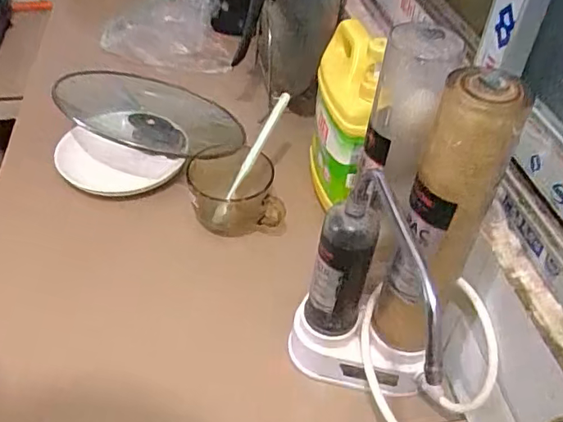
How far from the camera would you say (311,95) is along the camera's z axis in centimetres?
79.7

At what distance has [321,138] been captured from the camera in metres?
0.664

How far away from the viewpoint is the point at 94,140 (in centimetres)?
77.7

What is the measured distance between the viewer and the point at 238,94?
0.916m

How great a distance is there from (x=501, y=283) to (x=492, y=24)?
0.221m

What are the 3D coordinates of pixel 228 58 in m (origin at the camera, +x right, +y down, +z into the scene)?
(-0.096, -0.274, 0.963)

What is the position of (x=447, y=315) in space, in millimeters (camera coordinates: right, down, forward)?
(161, 101, 520)

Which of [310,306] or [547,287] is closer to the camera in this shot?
[547,287]

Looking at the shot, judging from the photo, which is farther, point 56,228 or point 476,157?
point 56,228

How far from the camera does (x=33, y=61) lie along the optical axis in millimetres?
1539

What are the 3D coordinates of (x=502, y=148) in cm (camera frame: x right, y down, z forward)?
(14.3, -4.0, 34.7)

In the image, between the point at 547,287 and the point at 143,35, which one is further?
the point at 143,35

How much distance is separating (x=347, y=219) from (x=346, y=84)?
24.5 centimetres

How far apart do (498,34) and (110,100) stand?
60.7 centimetres

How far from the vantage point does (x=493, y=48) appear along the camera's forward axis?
460mm

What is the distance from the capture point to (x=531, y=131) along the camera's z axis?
0.448m

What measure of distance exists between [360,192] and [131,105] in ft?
1.742

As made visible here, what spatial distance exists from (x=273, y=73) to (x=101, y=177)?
35.7cm

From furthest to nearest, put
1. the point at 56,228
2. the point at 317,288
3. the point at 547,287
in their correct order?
the point at 56,228 → the point at 317,288 → the point at 547,287

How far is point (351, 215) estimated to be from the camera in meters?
0.429

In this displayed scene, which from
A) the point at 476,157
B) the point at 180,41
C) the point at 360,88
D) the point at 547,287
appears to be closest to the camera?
the point at 476,157

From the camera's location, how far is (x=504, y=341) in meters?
0.441

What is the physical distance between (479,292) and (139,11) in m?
0.954
